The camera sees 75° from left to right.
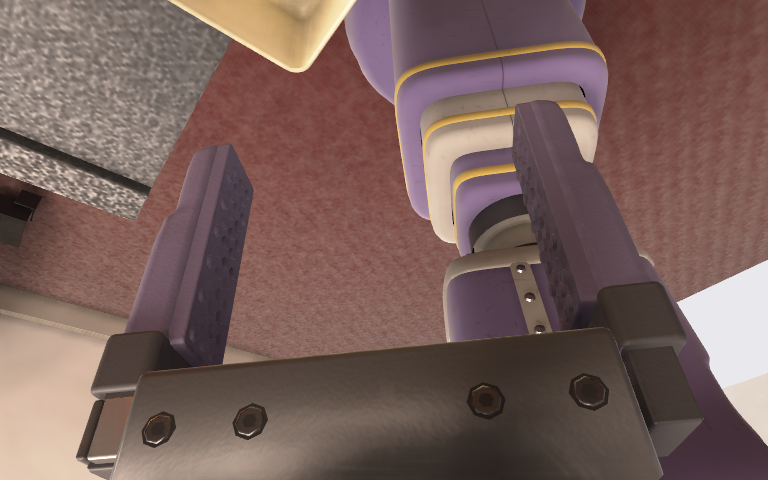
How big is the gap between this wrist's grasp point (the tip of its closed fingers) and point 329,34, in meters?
0.157

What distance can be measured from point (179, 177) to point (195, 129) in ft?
0.608

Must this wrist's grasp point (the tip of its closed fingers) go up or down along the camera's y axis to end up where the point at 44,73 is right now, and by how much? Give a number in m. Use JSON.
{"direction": "up", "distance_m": 0.088}

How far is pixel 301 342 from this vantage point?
2136mm

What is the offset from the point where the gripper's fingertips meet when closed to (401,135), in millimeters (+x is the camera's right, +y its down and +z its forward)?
(25, -112, 526)

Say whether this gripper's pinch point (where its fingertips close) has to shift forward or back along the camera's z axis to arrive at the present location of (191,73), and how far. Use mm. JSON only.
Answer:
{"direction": "forward", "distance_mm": 212}

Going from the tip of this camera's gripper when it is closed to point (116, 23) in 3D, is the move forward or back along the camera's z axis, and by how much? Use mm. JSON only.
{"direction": "forward", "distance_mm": 184}

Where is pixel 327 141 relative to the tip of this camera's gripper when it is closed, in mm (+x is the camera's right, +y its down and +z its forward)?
(-144, -232, 1175)

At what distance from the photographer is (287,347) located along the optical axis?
7.107ft

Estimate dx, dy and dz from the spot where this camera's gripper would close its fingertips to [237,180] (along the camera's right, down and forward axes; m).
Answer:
(-0.034, 0.008, -0.003)

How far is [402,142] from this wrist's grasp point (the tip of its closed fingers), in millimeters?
545

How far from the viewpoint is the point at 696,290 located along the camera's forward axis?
1.918 meters

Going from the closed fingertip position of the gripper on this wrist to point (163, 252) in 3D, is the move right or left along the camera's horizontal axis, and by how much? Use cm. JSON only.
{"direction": "left", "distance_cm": 4.3}

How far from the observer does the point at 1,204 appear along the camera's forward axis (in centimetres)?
131.4

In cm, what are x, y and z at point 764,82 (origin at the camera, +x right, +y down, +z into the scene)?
(91.2, -37.8, 120.8)

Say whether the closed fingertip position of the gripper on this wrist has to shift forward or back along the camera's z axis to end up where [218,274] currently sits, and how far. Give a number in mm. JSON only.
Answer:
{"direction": "back", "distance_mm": 22}

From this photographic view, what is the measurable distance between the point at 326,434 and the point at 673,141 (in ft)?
4.994

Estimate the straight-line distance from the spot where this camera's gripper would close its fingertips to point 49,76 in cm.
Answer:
31.9

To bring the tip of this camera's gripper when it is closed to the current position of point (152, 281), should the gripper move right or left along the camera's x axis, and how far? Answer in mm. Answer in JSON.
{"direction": "left", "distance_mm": 43}

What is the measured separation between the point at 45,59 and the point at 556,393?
1.264 ft
